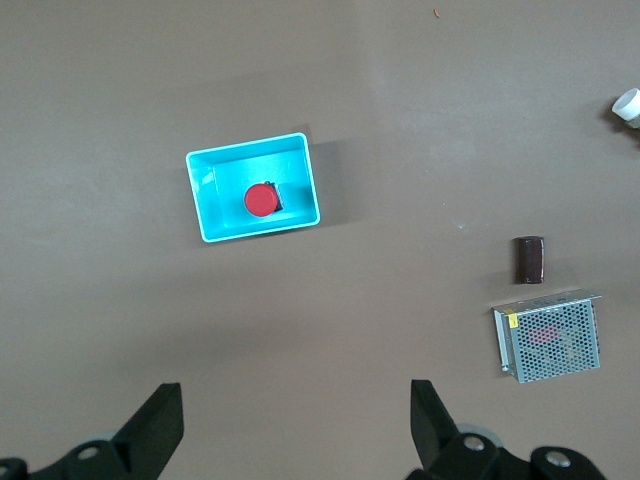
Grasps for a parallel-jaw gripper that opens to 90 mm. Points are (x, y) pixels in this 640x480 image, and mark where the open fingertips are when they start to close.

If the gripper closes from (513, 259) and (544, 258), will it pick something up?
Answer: Yes

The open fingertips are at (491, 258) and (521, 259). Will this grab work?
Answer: No

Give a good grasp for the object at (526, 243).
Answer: [[510, 258], [546, 259]]

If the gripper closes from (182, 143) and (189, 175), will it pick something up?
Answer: No

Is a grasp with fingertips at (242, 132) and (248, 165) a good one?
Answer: Yes

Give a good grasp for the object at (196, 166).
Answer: [[247, 136], [252, 160]]

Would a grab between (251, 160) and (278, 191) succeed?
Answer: No

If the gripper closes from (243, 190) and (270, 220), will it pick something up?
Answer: Yes

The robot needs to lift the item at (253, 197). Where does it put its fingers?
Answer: [[259, 174], [268, 224]]

